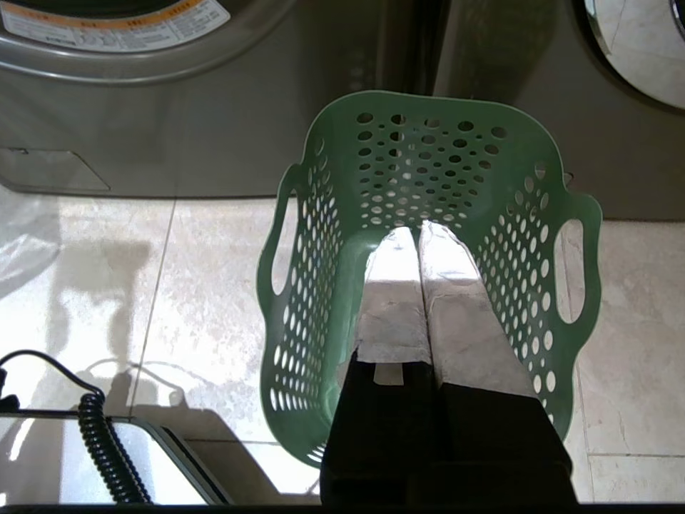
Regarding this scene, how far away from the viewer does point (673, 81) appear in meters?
0.448

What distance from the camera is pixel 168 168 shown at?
722 millimetres

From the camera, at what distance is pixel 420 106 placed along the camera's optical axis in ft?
1.635

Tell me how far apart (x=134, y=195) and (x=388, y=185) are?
441mm

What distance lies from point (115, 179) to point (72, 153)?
74mm

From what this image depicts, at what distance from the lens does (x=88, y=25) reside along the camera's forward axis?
1.698ft

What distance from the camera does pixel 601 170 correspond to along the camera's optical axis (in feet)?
2.048

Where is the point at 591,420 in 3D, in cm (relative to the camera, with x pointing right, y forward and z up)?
(37.1, 65.7, -24.5)

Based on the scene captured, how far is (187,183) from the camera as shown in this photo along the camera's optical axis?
764 millimetres

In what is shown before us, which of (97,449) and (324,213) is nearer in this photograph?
(97,449)

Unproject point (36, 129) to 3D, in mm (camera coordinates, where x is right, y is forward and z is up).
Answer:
(-403, 639, 168)

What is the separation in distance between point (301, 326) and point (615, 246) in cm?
57.9

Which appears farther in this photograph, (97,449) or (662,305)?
(662,305)

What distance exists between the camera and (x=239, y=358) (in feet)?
2.357

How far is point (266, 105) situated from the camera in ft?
1.937

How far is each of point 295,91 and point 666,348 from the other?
26.83 inches

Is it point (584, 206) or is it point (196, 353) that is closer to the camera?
point (584, 206)

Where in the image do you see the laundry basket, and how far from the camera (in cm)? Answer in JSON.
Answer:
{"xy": [419, 163], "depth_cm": 59.1}
